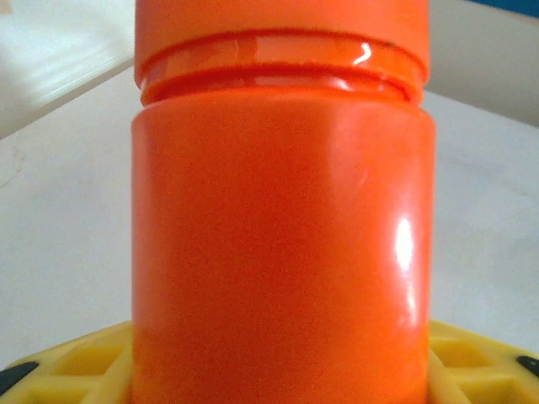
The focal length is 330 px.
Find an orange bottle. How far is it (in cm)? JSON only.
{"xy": [283, 135], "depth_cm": 4.8}
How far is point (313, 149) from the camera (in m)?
0.048
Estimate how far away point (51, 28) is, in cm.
41.1
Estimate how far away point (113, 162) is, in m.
0.385
